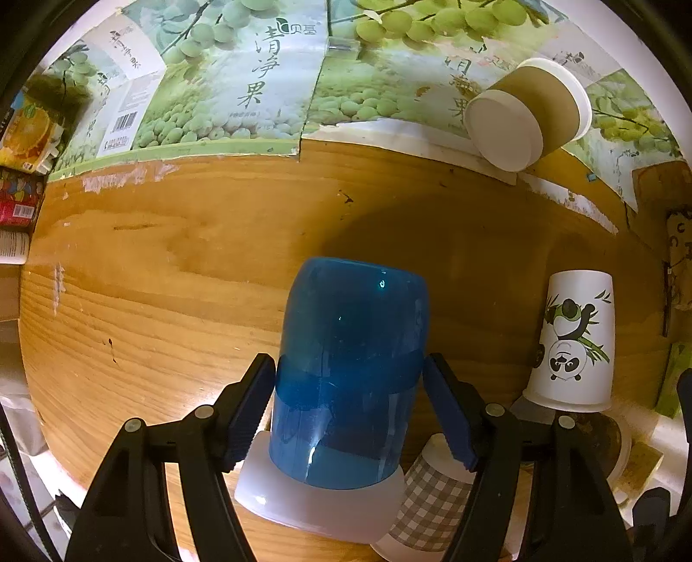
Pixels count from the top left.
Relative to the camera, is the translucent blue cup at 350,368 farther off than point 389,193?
No
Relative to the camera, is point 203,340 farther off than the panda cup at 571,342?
Yes
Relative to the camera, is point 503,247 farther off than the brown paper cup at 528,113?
Yes
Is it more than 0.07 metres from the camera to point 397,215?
Yes
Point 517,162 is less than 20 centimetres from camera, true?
Yes
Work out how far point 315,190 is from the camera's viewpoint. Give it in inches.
5.8 inches
